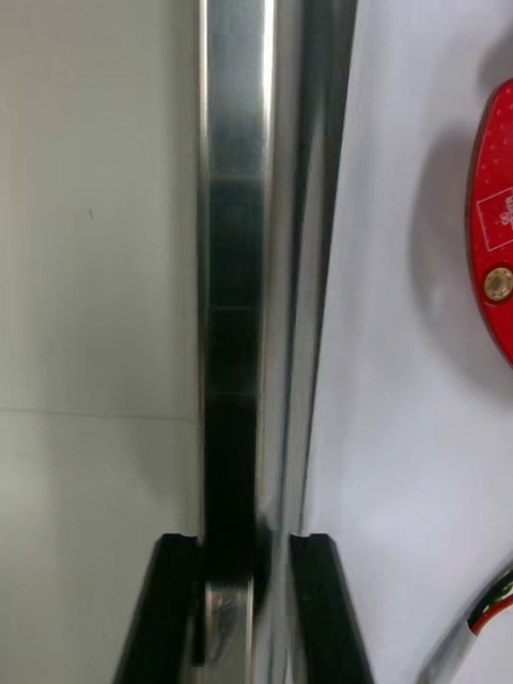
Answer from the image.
Tell me the distance from the viewpoint to the tray at 235,214. In m, please. Digits only.
0.071
How far back from the lens is the spot at pixel 348,41? In m, please. Digits only.
0.080
For the spot at pixel 491,529 and the spot at pixel 226,584, which is farther from the camera?
spot at pixel 491,529
How far off is the spot at pixel 461,587 from whoever took this picture? In m, please. Digits only.
0.117
